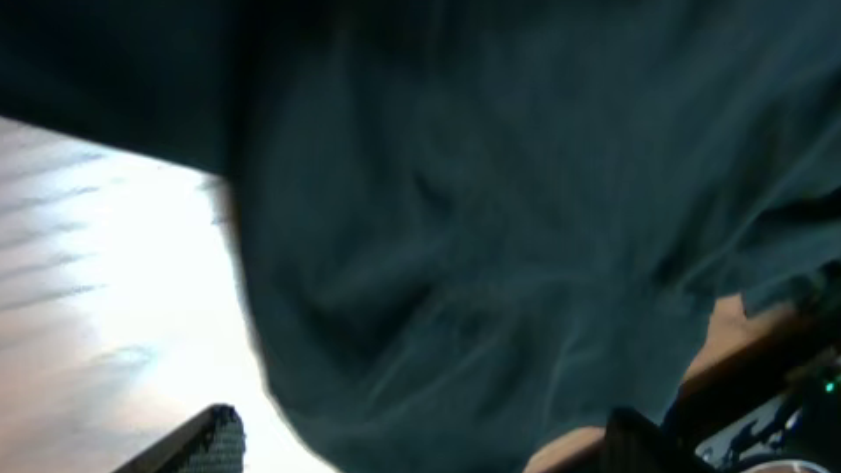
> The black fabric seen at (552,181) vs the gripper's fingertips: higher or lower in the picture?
Higher
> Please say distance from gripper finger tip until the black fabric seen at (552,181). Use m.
Approximately 0.111m
